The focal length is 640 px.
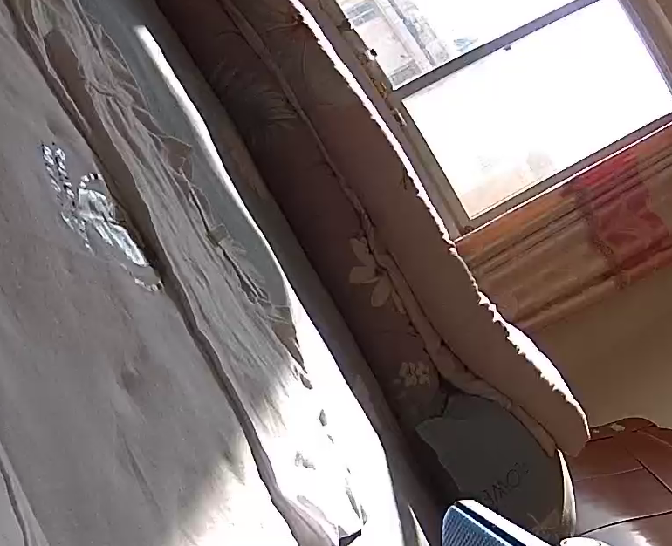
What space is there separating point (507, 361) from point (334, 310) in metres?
0.333

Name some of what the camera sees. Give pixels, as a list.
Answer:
- bright window (505, 48)

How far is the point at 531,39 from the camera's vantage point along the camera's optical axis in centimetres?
272.3

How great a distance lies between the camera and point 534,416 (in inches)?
44.04

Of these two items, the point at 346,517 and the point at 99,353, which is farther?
the point at 346,517

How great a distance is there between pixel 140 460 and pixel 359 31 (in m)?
2.782

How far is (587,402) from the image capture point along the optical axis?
230.7 cm

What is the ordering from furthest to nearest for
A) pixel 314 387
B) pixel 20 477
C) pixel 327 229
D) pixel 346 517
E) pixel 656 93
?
pixel 656 93 > pixel 327 229 > pixel 314 387 > pixel 346 517 > pixel 20 477

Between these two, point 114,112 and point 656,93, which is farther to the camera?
point 656,93

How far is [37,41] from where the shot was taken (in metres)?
0.396

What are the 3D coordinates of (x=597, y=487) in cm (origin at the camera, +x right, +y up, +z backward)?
(63.9, -48.5, -142.1)

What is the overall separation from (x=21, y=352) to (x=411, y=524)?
59.4 centimetres

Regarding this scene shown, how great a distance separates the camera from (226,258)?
0.565 metres

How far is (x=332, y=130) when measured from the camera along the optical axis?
1.116m

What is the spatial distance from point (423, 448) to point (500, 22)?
230.6cm

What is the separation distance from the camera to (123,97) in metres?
0.545

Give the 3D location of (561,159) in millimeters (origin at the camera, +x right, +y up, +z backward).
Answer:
(991, 509, -2729)

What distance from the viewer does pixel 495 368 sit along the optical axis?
1.124m
